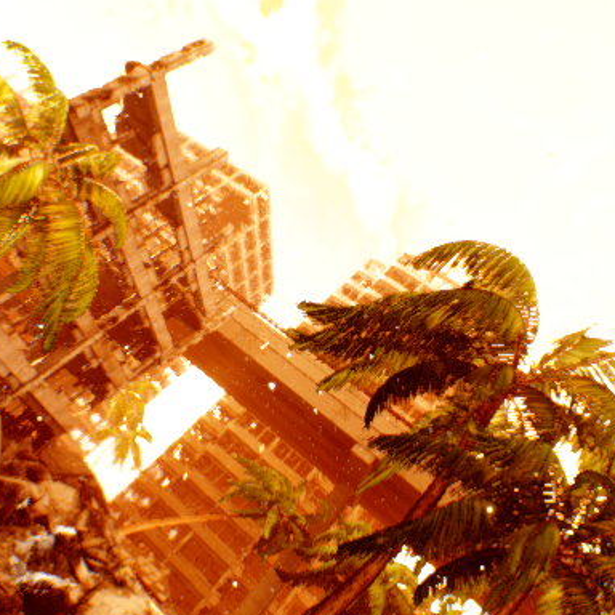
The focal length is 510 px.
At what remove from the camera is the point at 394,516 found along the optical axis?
4012 centimetres

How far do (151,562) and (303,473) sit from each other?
1890 centimetres

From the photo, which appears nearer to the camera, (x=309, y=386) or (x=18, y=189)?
(x=18, y=189)

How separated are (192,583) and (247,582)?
672cm

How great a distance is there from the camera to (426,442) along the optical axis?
755 cm

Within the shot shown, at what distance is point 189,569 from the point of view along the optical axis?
152 ft

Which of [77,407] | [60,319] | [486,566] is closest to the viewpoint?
[486,566]

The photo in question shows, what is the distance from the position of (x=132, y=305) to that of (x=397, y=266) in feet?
156

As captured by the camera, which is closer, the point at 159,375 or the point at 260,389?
the point at 260,389

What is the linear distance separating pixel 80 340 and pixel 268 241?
5790 centimetres

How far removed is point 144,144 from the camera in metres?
22.0

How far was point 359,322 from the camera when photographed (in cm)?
997

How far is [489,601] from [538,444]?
204 cm

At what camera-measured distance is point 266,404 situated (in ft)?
145

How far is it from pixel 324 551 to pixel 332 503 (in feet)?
28.1

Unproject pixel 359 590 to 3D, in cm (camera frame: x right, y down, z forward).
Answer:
(91, 483, 878)

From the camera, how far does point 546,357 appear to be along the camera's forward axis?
10.4 meters

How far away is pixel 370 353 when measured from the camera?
10888mm

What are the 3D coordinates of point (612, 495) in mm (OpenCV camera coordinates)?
(5120, 3148, 8338)

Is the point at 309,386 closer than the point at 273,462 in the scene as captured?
Yes

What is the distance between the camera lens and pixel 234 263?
3010 inches

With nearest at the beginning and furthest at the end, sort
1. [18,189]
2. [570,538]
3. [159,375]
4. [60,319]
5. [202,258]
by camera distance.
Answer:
[570,538], [18,189], [60,319], [202,258], [159,375]

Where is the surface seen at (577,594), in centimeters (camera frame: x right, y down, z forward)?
(358, 380, 662)
